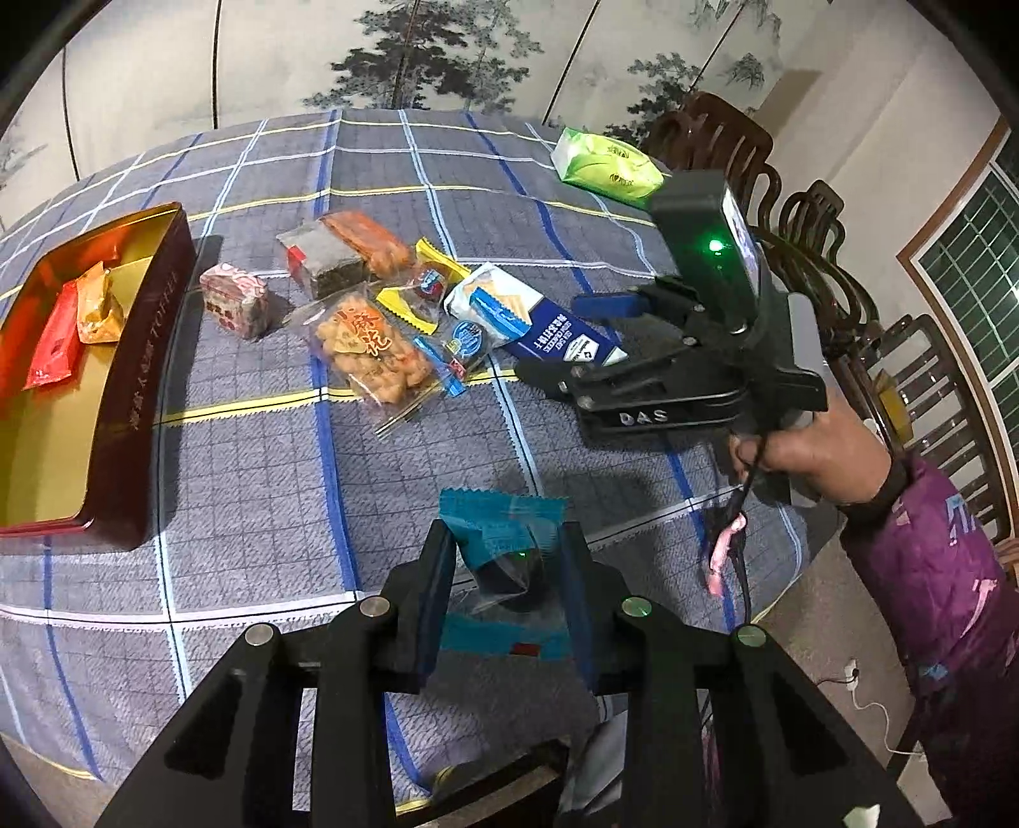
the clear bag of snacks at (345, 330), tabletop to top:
2.1 cm
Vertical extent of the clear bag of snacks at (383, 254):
2.2 cm
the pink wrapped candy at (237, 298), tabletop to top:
3.1 cm
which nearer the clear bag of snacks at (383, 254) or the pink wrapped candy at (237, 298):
the pink wrapped candy
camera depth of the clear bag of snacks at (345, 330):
19.6 cm
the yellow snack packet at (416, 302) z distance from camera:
22.8 cm
